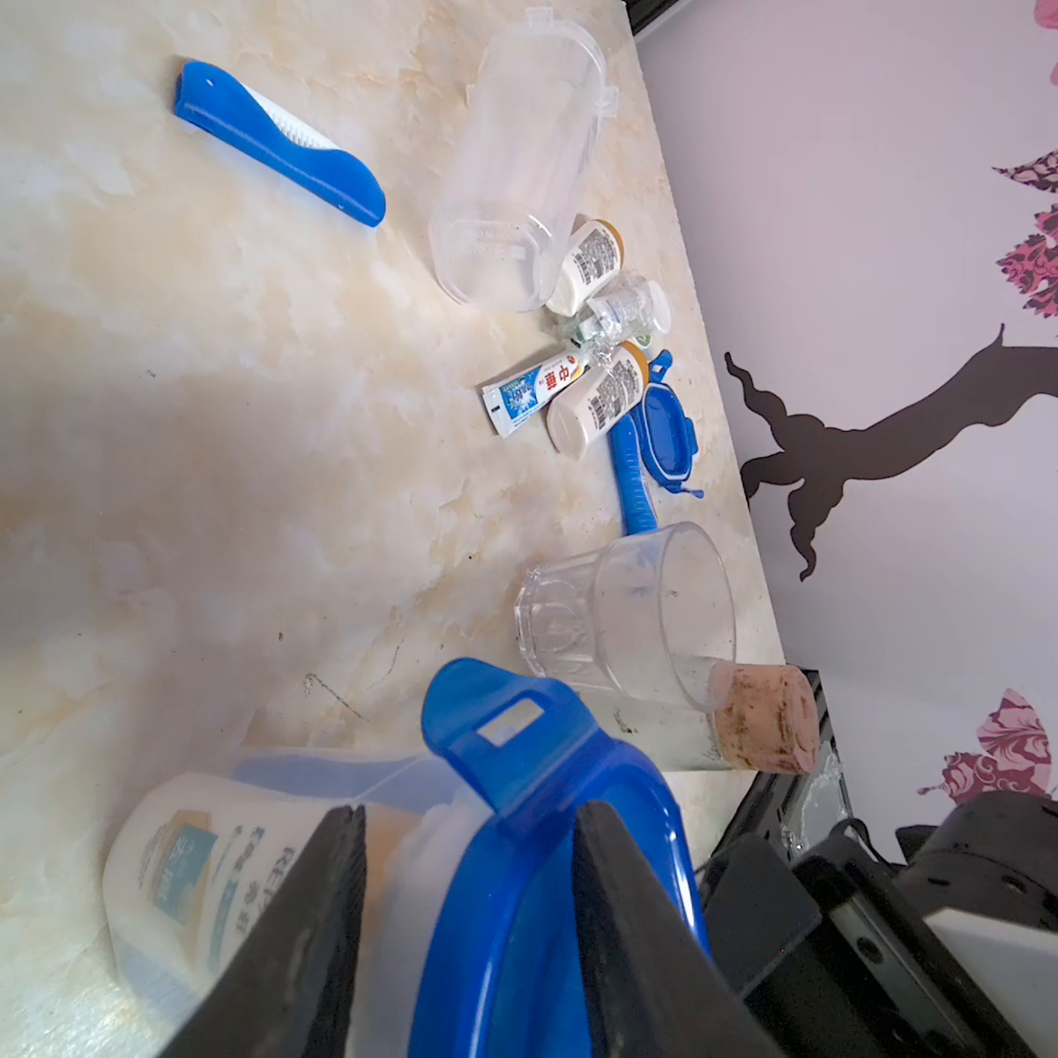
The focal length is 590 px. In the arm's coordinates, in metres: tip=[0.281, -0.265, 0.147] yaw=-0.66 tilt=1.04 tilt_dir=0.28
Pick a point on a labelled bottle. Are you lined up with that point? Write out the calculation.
Labelled bottle: at (196, 871)
Where the gripper would land, going straight down: (463, 841)
Error right in the image ≈ -0.007 m
Error up in the image ≈ -0.017 m
Image right, in the arm's axes = (cos(yaw), sin(yaw)) = (cos(-0.66), sin(-0.66)) = (0.790, -0.613)
Image up, in the arm's axes = (-sin(yaw), cos(yaw)) = (0.613, 0.790)
Move = error right * image right + error up * image up = -0.007 * (0.790, -0.613) + (-0.017) * (0.613, 0.790) = (-0.016, -0.009) m
New position = tip + move = (0.281, -0.265) + (-0.016, -0.009) = (0.265, -0.274) m
Length of the move = sqrt((-0.016)^2 + (-0.009)^2) = 0.018 m
Lined up (within 0.02 m)? 0.018 < 0.02, so yes
